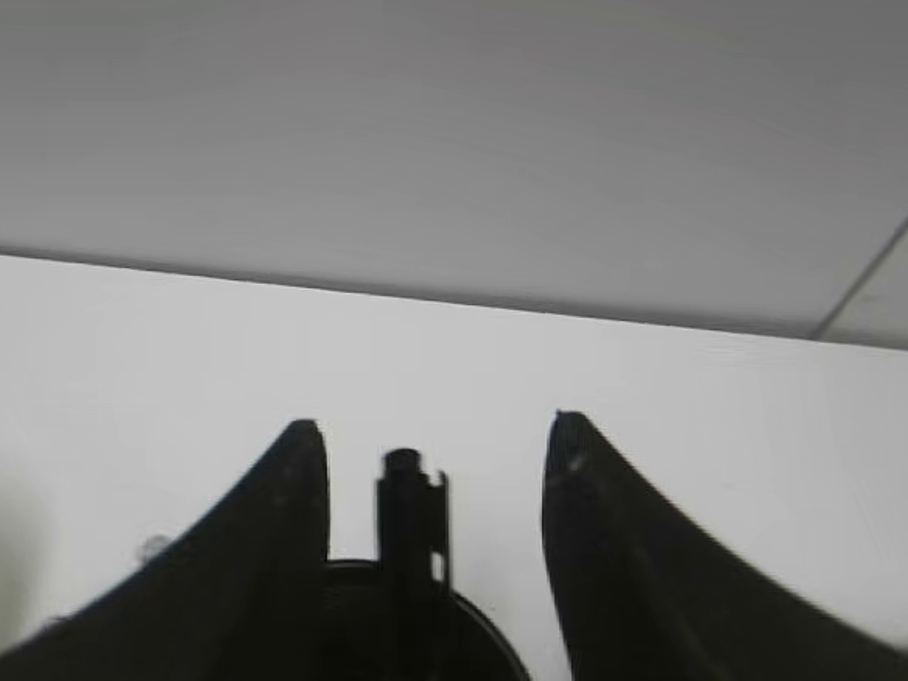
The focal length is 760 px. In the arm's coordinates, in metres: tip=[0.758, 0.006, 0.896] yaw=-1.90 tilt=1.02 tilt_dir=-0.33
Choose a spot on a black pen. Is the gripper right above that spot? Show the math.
Black pen: at (410, 564)
Going straight down, the gripper lands at: (440, 531)
Offset right in the image ≈ -0.006 m
Offset up in the image ≈ -0.004 m
Image right, in the arm's axes = (cos(yaw), sin(yaw)) = (cos(-1.90), sin(-1.90)) = (-0.323, -0.946)
Image up, in the arm's axes = (-sin(yaw), cos(yaw)) = (0.946, -0.323)
Move = offset right · image right + offset up · image up = -0.006 · (-0.323, -0.946) + (-0.004) · (0.946, -0.323) = (-0.002, 0.007) m
New position = tip + move = (0.758, 0.006) + (-0.002, 0.007) = (0.756, 0.013) m
Length of the move = √((-0.002)² + 0.007²) = 0.007 m
Lined up (within 0.02 m)? 0.007 < 0.02, so yes
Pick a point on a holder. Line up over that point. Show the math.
Holder: at (496, 658)
Going straight down, the gripper lands at: (440, 531)
Offset right in the image ≈ 0.011 m
Offset up in the image ≈ -0.019 m
Image right, in the arm's axes = (cos(yaw), sin(yaw)) = (cos(-1.90), sin(-1.90)) = (-0.323, -0.946)
Image up, in the arm's axes = (-sin(yaw), cos(yaw)) = (0.946, -0.323)
Move = offset right · image right + offset up · image up = 0.011 · (-0.323, -0.946) + (-0.019) · (0.946, -0.323) = (-0.022, -0.004) m
New position = tip + move = (0.758, 0.006) + (-0.022, -0.004) = (0.736, 0.002) m
Length of the move = √((-0.022)² + (-0.004)²) = 0.022 m
Already lined up (within 0.02 m)? 0.022 ≥ 0.02, so no
